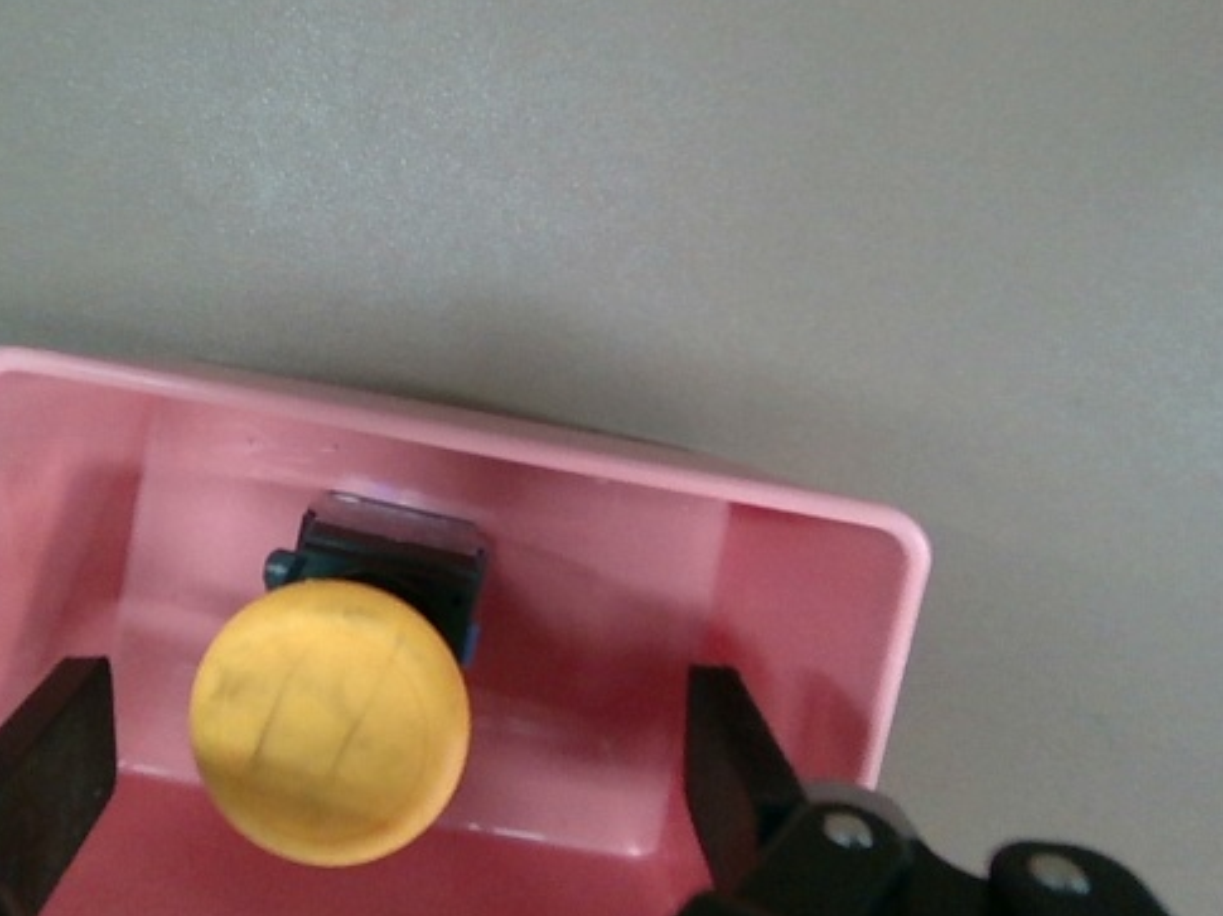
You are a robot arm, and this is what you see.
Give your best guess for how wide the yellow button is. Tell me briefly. I'd say 38 mm.
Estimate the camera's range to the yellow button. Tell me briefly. Looks like 130 mm.
